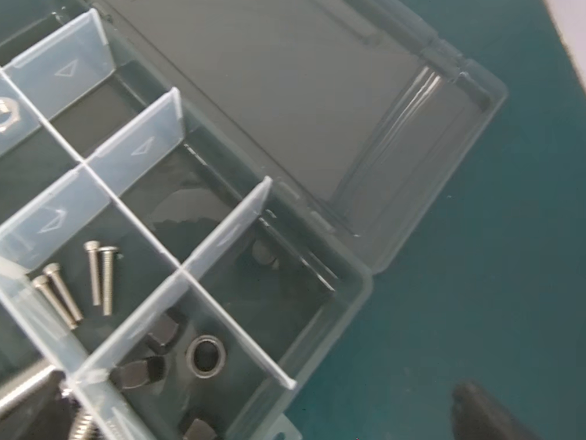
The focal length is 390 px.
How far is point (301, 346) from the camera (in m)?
0.235
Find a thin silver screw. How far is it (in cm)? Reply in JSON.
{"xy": [42, 278], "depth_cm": 23.2}
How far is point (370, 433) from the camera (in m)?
0.226
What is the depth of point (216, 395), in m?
0.222
